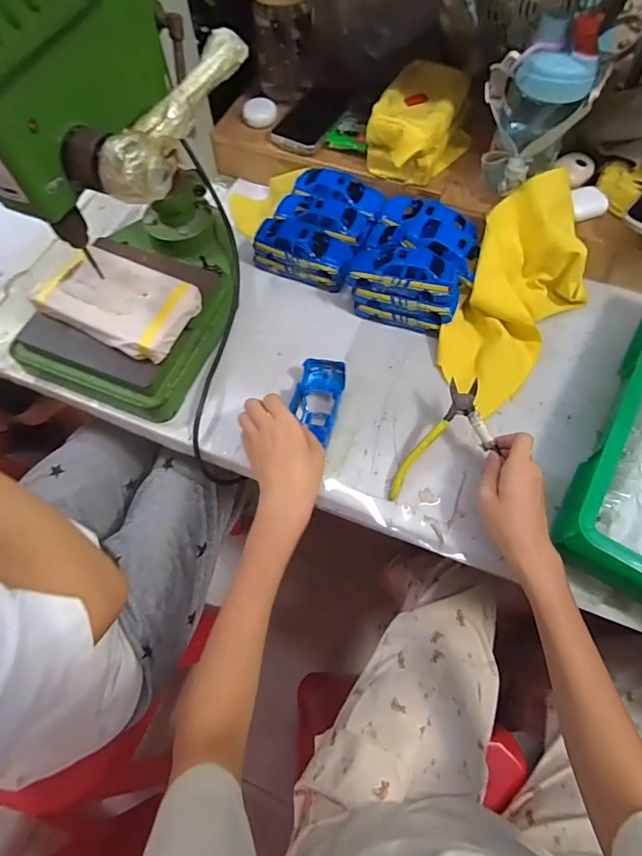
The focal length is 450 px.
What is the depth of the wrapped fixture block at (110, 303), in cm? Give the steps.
Edges: (41, 284), (173, 347)
Physical size ≈ 17.0 cm
Apparent size = √((173 - 41)² + (347 - 284)²) = 146 px
Distance = focal length × physical size / apparent size = 450 × 17.0 / 146 = 52.4 cm
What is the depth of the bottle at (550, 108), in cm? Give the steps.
Edges: (602, 12), (485, 180)
Physical size ≈ 24.4 cm
Apparent size = √((602 - 485)² + (180 - 12)²) = 205 px
Distance = focal length × physical size / apparent size = 450 × 24.4 / 205 = 53.6 cm
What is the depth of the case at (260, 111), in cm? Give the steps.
Edges: (242, 113), (278, 113)
Physical size ≈ 5.4 cm
Apparent size = 278 - 242 = 36 px
Distance = focal length × physical size / apparent size = 450 × 5.4 / 36 = 67.5 cm
